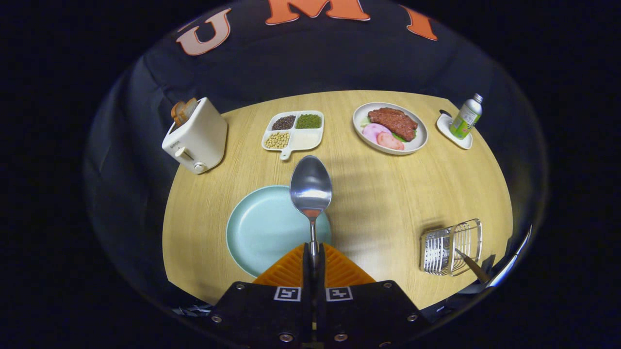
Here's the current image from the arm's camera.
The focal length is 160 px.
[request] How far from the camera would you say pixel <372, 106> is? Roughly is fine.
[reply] 16 inches
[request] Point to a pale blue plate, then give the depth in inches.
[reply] <259, 228>, 12 inches
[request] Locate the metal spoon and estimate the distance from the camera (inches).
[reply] <310, 186>, 6 inches
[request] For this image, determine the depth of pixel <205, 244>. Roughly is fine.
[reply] 12 inches
